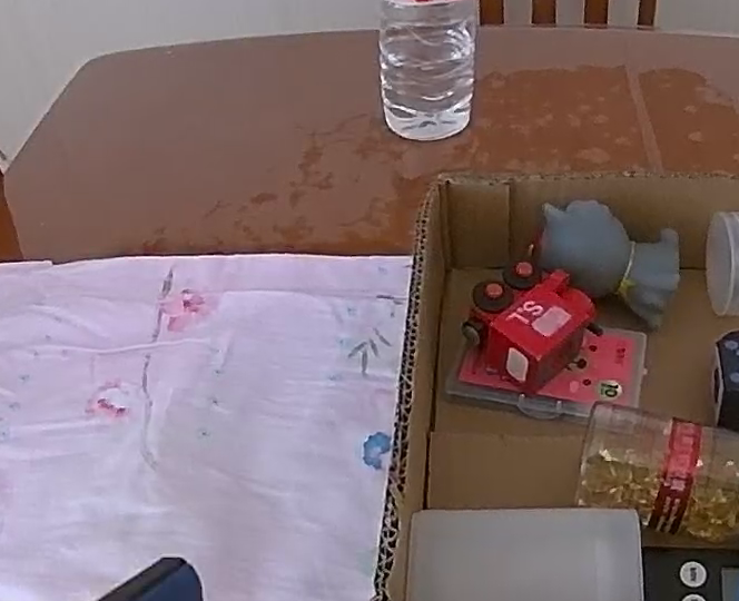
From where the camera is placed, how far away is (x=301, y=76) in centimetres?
64.4

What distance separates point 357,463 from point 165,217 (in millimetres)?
239

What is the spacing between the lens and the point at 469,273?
0.441 m

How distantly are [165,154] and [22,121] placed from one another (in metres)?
1.134

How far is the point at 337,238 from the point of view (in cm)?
49.5

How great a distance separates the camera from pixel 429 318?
0.367 m

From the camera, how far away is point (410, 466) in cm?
29.9

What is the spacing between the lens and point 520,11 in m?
1.244

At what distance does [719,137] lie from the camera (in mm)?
535

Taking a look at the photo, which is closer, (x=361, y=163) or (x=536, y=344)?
(x=536, y=344)

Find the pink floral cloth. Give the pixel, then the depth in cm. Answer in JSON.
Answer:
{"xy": [92, 423], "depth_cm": 40.7}

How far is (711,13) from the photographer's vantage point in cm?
126.2

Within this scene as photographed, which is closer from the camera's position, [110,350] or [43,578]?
[43,578]

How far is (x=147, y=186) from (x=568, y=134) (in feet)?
0.953

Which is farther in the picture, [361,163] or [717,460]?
[361,163]

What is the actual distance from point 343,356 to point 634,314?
0.491ft

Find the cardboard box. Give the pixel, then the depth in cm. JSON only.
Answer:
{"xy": [398, 470], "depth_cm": 28.7}

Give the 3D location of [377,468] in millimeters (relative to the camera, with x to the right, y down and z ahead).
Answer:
(3, 76, 373)

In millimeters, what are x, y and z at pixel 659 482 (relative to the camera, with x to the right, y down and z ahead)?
(106, 66, 286)
